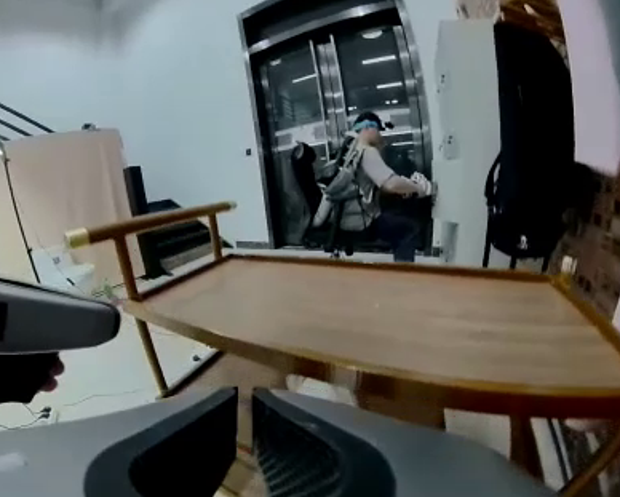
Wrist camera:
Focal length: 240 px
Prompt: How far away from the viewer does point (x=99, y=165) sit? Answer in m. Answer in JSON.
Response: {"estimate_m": 1.880}

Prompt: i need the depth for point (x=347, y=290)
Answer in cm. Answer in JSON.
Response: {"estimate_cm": 35.2}

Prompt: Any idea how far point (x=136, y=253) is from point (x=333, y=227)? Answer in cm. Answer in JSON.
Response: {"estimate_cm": 221.5}

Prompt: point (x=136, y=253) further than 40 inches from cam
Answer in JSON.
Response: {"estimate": true}

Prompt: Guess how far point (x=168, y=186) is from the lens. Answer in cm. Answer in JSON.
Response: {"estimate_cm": 345.9}

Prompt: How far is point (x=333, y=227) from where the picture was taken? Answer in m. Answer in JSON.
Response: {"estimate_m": 1.786}

